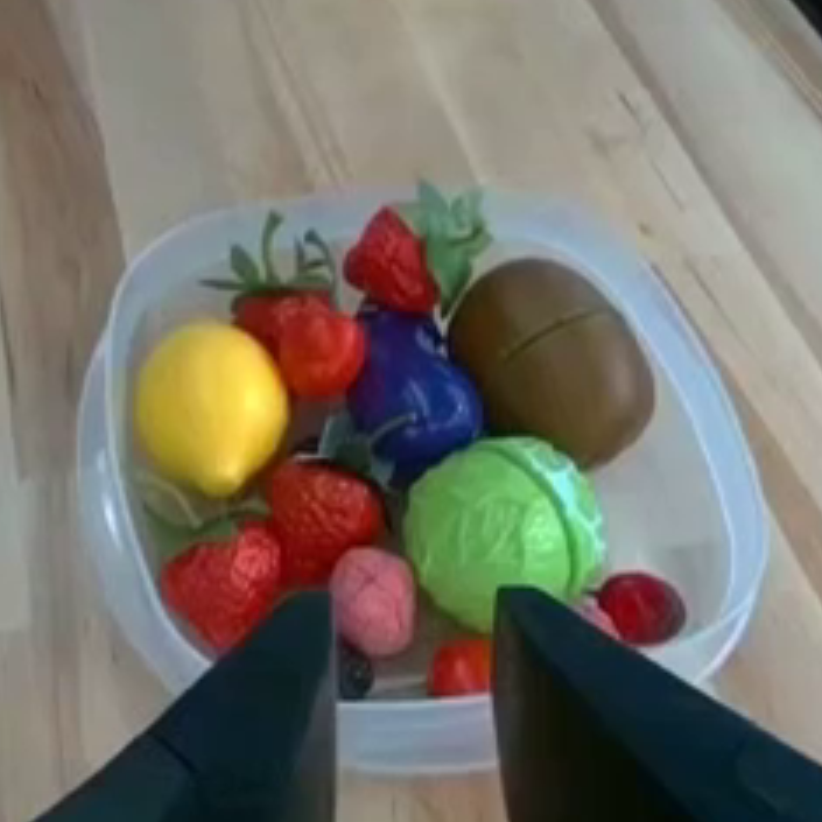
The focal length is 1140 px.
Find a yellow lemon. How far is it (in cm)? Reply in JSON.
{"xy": [208, 407], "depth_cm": 30.5}
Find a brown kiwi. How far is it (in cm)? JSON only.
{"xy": [550, 362], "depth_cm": 31.1}
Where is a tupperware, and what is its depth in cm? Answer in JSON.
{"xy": [715, 480], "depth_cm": 35.4}
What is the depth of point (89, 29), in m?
0.468
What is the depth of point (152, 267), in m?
0.388
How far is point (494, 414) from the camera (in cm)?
32.1
